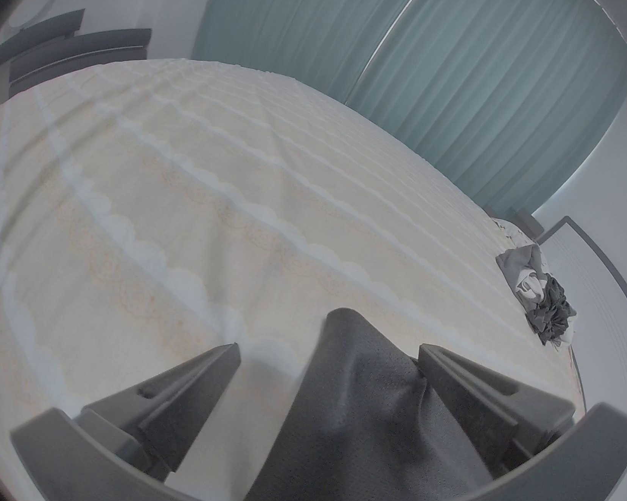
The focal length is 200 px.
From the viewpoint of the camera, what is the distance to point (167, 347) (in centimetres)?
6.9

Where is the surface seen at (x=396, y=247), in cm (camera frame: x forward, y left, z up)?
(19.5, -8.7, 0.3)

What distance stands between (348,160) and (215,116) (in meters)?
0.20

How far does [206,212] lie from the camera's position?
12.3cm

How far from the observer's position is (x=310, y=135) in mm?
303

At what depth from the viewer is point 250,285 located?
0.11 metres

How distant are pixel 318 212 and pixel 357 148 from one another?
28.5cm

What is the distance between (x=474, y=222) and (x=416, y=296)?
0.59 m

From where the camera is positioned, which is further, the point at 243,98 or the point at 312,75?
the point at 312,75

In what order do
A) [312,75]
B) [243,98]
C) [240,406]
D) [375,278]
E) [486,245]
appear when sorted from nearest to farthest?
[240,406]
[375,278]
[243,98]
[486,245]
[312,75]

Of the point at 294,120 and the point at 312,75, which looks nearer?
the point at 294,120

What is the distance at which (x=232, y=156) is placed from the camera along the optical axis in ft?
0.57

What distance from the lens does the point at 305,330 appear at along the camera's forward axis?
10.3 cm

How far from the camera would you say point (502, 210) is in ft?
3.82

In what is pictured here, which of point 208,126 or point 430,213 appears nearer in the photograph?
point 208,126

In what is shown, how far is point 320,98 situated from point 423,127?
850 mm

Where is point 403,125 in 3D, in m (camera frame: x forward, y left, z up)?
(1.152, -0.614, 0.880)

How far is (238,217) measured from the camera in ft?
0.43

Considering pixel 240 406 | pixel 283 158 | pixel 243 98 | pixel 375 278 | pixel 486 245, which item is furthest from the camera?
pixel 486 245

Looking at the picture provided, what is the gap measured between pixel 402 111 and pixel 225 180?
57.73 inches

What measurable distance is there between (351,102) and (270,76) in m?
0.74

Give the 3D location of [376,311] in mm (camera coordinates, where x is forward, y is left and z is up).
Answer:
(131, -44, -43)

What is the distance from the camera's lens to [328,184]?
215 mm
